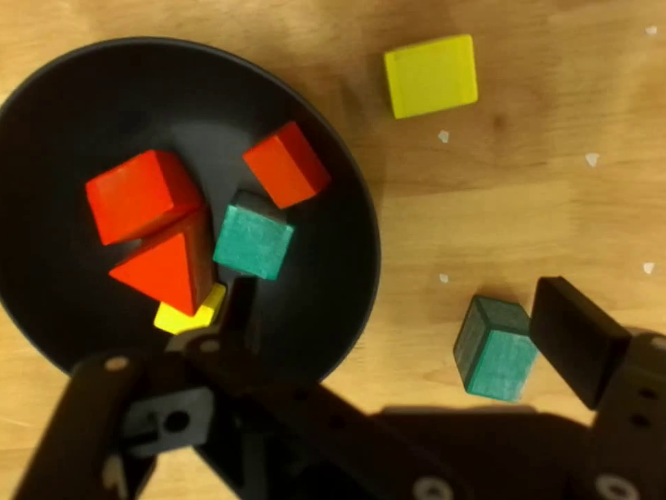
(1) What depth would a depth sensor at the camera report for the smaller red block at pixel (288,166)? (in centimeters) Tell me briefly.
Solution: 22.6 cm, roughly.
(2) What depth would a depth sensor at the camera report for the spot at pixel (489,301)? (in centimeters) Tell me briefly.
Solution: 28.1 cm, roughly.
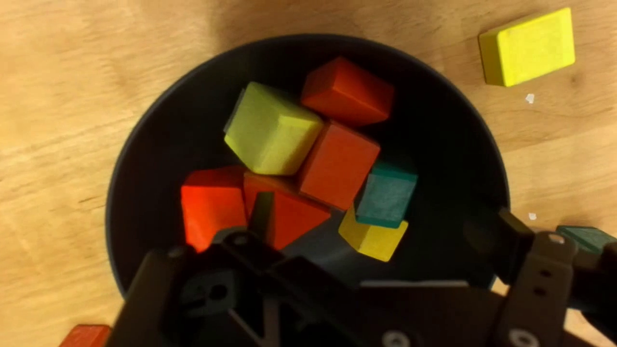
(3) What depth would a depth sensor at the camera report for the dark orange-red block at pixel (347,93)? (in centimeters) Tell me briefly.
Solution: 14.7 cm, roughly.
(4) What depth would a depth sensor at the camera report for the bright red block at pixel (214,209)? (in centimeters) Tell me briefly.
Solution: 15.8 cm, roughly.
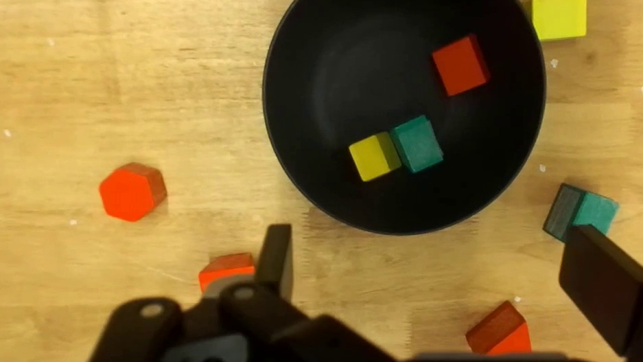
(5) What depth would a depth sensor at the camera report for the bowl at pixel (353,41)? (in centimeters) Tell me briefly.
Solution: 35.6 cm, roughly.
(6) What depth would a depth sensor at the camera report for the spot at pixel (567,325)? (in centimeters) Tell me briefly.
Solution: 39.7 cm, roughly.
